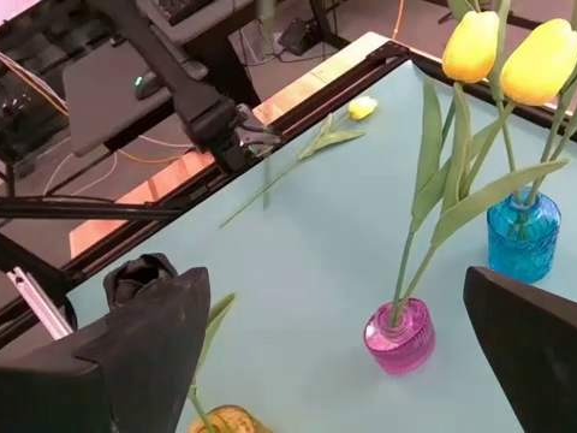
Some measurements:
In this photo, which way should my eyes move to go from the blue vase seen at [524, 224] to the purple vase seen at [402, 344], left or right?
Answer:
Left.
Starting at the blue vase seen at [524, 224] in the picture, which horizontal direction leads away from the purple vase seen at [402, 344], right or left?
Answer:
Right.
